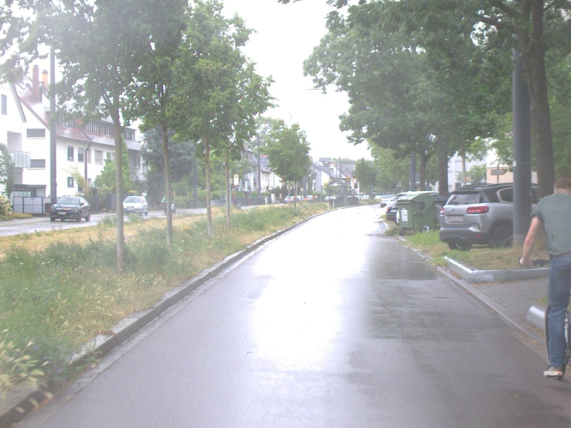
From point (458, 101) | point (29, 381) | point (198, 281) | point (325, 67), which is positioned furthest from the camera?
point (325, 67)

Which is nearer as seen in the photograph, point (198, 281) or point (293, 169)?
point (198, 281)

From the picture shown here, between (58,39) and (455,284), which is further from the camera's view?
(455,284)

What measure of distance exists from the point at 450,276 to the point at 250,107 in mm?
11652

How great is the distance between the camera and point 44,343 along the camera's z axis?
9.62m

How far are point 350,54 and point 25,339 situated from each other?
38.1 m

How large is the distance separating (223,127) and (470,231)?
280 inches

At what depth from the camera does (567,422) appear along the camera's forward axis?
8.95 metres

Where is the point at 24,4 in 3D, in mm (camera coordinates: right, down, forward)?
(-3918, -3134, 19353)

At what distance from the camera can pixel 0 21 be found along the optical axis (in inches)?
754

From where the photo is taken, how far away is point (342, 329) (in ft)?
46.7

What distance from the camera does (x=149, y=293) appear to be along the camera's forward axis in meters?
16.1

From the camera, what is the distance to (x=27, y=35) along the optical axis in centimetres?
1958

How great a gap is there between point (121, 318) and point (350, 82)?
31.7 meters

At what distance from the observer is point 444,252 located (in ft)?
101

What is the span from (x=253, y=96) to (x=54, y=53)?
43.1 ft

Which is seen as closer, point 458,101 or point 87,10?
point 87,10

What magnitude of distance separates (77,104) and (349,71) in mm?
29294

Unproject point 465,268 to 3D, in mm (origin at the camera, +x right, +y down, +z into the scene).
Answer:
(3460, 1047, 24694)

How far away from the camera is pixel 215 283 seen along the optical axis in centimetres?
2032

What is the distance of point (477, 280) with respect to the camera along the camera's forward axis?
22070 mm

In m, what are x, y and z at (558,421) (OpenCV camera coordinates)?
(1.91, 1.45, 8.96)

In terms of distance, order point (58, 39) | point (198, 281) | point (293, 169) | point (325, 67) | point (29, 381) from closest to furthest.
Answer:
point (29, 381)
point (58, 39)
point (198, 281)
point (325, 67)
point (293, 169)
